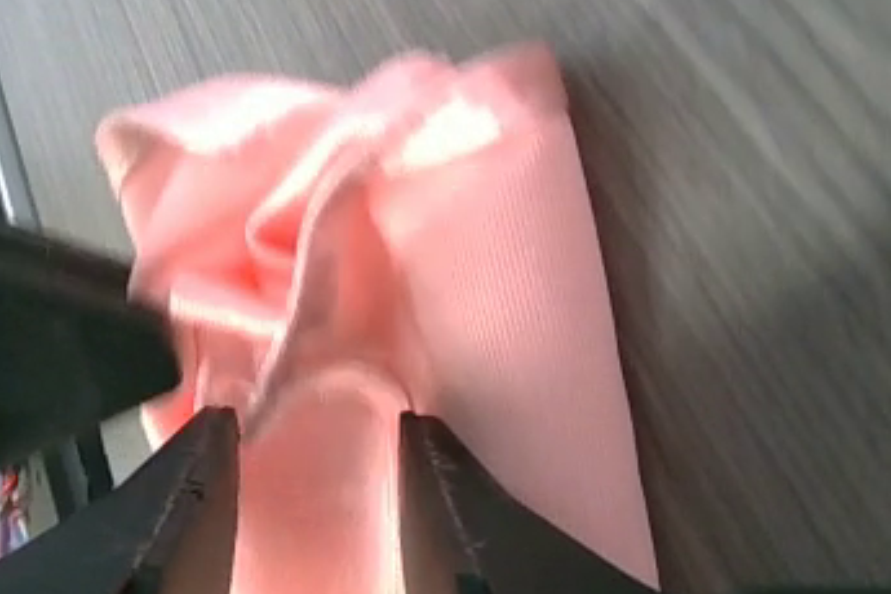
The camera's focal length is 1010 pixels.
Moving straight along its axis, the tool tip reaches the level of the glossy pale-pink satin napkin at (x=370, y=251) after 0.7 cm.
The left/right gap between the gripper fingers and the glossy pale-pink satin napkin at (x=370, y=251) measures 0.8 cm right.
